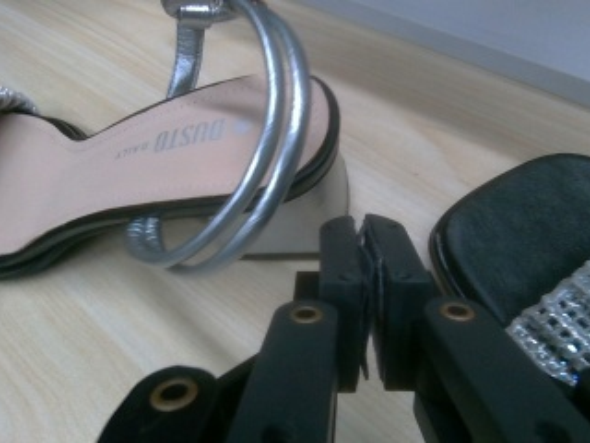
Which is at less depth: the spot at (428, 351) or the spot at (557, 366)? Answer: The spot at (428, 351).
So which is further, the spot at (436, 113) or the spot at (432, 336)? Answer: The spot at (436, 113).
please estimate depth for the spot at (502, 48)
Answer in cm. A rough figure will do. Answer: About 17 centimetres.
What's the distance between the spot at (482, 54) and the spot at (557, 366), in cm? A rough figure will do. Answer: About 14 centimetres.
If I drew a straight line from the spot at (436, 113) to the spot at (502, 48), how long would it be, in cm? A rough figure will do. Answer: About 4 centimetres.
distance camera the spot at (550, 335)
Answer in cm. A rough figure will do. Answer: About 10 centimetres.
